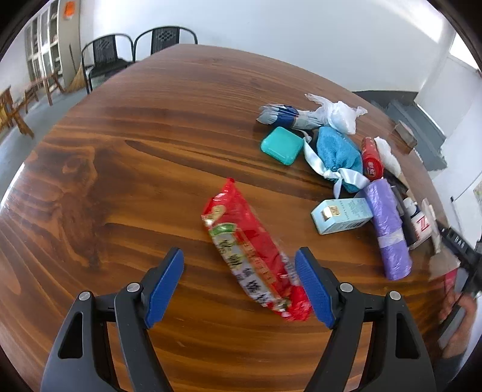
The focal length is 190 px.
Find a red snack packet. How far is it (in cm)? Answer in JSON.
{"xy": [252, 252], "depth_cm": 11.5}
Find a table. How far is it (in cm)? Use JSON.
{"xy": [151, 145], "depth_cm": 17.8}
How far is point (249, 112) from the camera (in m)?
0.247
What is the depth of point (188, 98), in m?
0.241
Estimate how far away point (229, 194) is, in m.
0.125
